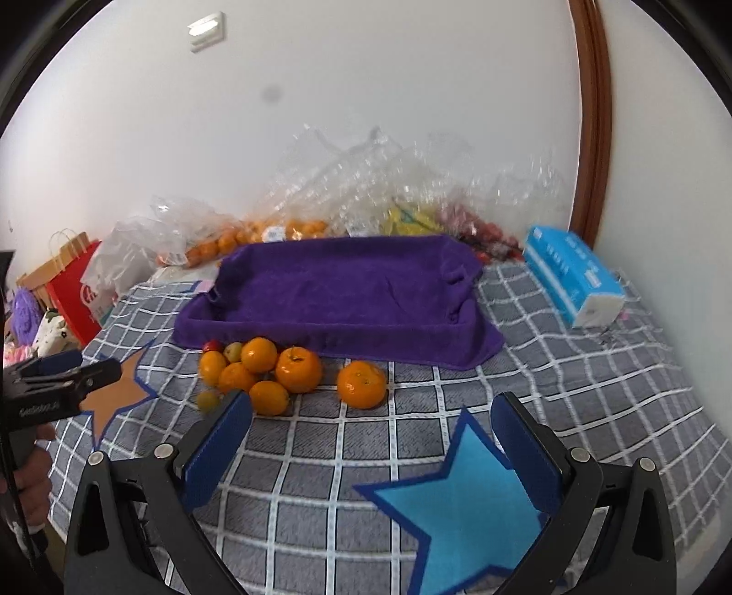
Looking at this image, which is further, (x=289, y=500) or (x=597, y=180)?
(x=597, y=180)

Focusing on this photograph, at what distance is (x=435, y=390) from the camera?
239 mm

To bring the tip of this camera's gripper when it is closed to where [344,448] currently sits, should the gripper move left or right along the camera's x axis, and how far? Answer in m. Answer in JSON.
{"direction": "left", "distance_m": 0.022}

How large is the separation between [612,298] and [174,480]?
397 mm

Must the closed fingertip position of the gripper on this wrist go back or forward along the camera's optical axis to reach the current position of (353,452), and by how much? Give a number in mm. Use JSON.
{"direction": "forward", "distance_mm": 72}

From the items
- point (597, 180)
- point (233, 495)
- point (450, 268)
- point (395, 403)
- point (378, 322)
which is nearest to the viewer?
point (233, 495)

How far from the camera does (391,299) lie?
344 millimetres

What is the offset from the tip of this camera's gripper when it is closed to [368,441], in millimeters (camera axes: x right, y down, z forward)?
(-3, 67, 78)

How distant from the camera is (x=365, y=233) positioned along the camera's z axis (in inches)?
17.45

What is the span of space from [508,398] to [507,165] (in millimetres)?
542

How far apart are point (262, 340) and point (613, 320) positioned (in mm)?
420

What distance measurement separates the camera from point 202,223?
43.6cm

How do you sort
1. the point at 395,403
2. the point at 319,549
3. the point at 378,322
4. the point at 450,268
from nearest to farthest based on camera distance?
the point at 319,549 → the point at 395,403 → the point at 378,322 → the point at 450,268

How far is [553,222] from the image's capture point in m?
0.525

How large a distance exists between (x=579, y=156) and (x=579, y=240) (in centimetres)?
29.6

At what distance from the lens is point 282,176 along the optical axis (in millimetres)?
454

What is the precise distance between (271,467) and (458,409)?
161 millimetres

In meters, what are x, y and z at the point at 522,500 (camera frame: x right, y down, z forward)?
(0.110, 0.137, 0.149)

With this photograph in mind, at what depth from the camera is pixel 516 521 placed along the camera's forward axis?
137 millimetres

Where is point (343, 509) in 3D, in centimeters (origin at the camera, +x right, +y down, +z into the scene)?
(-1.8, 13.5, 15.9)

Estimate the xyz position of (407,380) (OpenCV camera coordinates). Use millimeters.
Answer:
(34, 64, 253)

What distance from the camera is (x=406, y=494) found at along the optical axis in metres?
0.167

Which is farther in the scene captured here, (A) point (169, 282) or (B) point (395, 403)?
(A) point (169, 282)

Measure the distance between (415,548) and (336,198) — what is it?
19.44 inches

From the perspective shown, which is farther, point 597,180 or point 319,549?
point 597,180

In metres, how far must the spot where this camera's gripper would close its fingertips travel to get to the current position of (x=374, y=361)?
0.145

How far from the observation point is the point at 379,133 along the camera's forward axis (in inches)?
17.94
